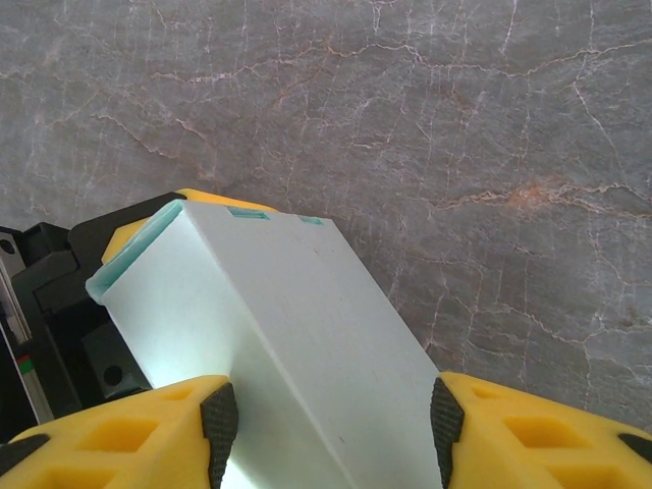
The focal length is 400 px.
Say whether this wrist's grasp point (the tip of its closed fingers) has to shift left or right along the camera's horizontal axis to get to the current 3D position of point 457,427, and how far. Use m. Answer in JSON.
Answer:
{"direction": "right", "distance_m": 0.024}

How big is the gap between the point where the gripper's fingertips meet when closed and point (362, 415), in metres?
0.014

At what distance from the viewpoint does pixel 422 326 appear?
0.173 meters

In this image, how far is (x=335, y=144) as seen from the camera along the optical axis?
0.188 metres

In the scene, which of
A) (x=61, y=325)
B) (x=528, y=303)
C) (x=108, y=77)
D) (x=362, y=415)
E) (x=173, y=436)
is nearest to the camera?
(x=173, y=436)

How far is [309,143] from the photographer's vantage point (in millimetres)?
193

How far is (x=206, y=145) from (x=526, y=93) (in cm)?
15.7

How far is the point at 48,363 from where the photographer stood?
0.121 metres

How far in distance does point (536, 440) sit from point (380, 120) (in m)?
0.142

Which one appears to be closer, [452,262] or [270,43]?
[452,262]

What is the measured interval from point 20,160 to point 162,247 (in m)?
0.258

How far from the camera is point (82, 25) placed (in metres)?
0.253

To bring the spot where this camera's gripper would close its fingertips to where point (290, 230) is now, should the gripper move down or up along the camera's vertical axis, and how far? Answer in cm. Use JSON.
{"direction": "up", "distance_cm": 3.9}

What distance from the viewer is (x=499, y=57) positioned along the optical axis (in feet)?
0.527

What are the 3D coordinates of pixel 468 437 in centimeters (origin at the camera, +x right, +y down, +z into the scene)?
(2.5, 3.6, 7.2)

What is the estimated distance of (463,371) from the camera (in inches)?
6.56

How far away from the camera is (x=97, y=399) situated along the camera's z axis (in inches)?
4.72

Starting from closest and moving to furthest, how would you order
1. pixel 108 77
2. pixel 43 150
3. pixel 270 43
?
pixel 270 43, pixel 108 77, pixel 43 150

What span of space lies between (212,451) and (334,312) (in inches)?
2.21

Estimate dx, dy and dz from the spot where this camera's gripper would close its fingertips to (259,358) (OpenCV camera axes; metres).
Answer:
(-0.016, -0.009, -0.005)

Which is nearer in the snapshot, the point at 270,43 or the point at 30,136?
the point at 270,43

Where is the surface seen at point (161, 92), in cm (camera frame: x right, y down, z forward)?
(-9.7, -8.6, 22.8)

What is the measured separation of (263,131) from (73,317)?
0.120 metres

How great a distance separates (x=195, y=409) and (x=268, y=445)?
0.027 meters

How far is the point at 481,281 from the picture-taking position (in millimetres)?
164

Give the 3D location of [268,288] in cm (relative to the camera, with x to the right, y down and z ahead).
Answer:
(-1.6, 1.2, 10.3)

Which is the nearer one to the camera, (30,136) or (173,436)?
(173,436)
